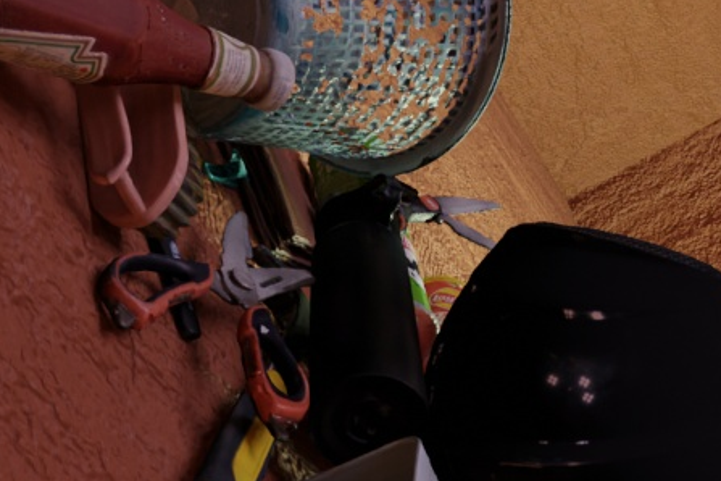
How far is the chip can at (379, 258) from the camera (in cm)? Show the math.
Edges: (381, 159), (380, 389)
Real size across the line of sight ~ 18.4 cm
Size in pixels = sqrt((381 - 380)**2 + (389 - 159)**2) = 230 px
Focal length ~ 1480 px
Depth = focal length * real size / size in pixels = 1480 * 18.4 / 230 = 118.4 cm
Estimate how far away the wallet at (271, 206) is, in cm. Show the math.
Edges: (266, 146), (288, 262)
Real size across the line of sight ~ 8.7 cm
Size in pixels = sqrt((288 - 266)**2 + (262 - 146)**2) = 118 px
Depth = focal length * real size / size in pixels = 1480 * 8.7 / 118 = 109.1 cm
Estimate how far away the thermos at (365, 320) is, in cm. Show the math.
Edges: (362, 185), (367, 453)
Real size across the line of sight ~ 16.6 cm
Size in pixels = sqrt((367 - 362)**2 + (453 - 185)**2) = 268 px
Depth = focal length * real size / size in pixels = 1480 * 16.6 / 268 = 91.7 cm
